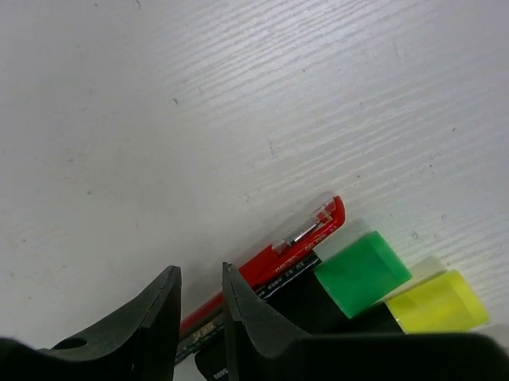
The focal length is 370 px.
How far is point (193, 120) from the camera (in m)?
0.164
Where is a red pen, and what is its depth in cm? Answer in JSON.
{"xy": [308, 229], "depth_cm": 16.5}
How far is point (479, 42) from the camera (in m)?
0.143
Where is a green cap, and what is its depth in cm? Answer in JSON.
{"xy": [365, 271], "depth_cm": 15.3}
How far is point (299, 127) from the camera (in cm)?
15.9
